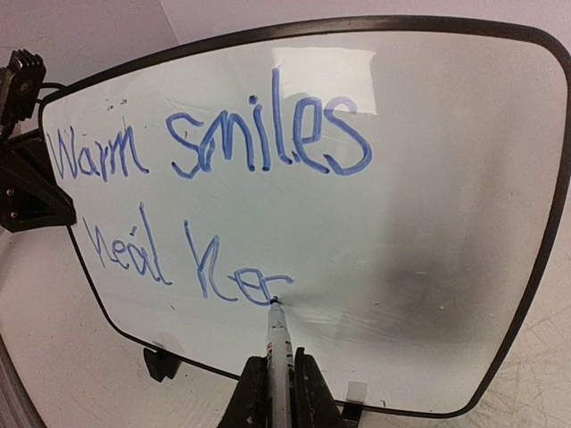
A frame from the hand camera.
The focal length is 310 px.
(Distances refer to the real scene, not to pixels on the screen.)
how far between the spot at (379, 366) and the spot at (351, 72)
14.3 centimetres
How far back from the lens is the spot at (379, 366)?
14.7 centimetres
i need the depth for the spot at (351, 72)
9.6 centimetres
From the camera's point of view, is the spot at (30, 259) more than 70 centimetres away? Write 1 for yes and 0 for no.
0
